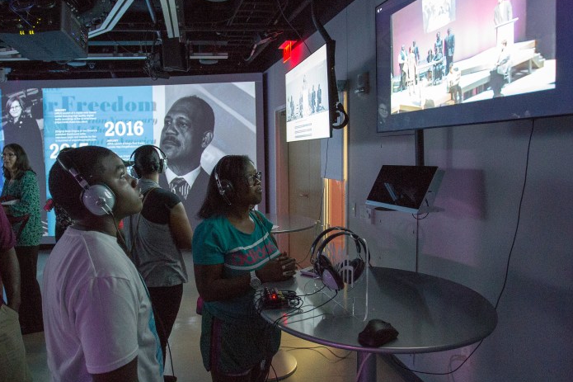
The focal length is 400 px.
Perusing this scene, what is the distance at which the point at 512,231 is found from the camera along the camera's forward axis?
7.08ft

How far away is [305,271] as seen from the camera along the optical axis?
2163mm

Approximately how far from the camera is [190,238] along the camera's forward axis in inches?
95.3

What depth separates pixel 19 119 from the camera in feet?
21.8

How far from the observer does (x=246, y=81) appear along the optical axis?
7196mm

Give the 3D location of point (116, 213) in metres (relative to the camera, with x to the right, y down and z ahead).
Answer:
(-0.49, 0.06, 1.09)

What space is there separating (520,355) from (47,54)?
4.52 m

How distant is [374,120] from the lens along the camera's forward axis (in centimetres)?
335

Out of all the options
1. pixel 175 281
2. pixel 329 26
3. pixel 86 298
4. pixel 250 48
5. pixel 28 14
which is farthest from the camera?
pixel 250 48

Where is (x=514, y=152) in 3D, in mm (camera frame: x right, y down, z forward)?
(1114, -198, 2112)

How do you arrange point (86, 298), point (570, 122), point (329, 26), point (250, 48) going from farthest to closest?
1. point (250, 48)
2. point (329, 26)
3. point (570, 122)
4. point (86, 298)

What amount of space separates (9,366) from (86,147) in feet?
5.08

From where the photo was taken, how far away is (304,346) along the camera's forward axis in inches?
149

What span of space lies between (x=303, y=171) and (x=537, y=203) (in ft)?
12.7

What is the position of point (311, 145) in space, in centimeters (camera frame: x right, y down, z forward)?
(30, -61, 532)

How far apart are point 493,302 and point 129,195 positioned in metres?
2.03

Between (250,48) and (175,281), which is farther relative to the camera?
(250,48)

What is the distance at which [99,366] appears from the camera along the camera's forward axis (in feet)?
2.82

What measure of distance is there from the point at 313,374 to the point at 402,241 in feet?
4.16

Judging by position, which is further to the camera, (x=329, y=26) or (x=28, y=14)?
(x=329, y=26)

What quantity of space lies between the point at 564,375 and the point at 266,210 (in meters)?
5.57

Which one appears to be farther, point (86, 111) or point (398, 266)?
point (86, 111)

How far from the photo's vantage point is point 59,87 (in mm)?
6683
